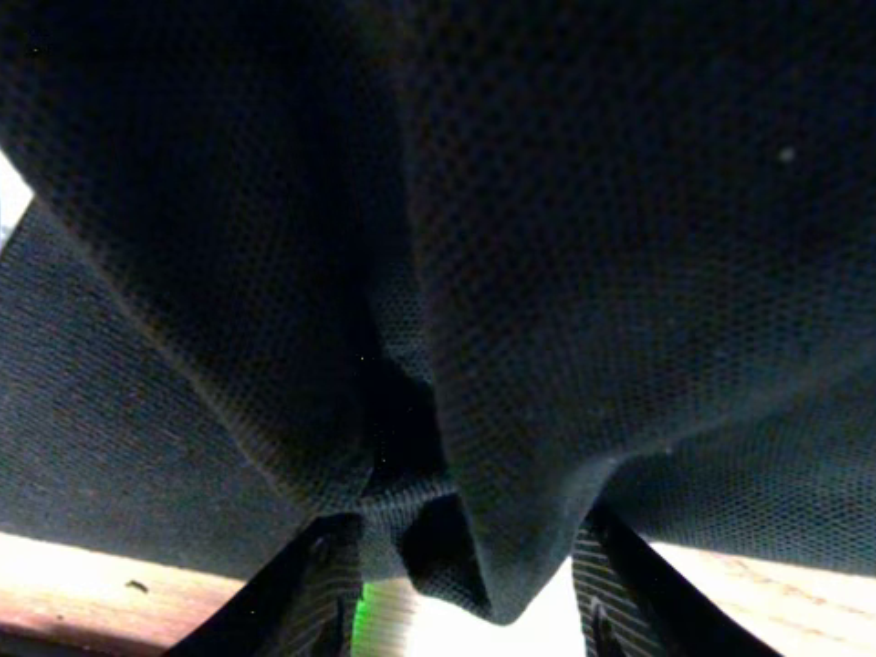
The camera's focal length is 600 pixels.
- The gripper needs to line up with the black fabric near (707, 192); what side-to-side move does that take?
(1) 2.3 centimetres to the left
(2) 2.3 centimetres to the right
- 2
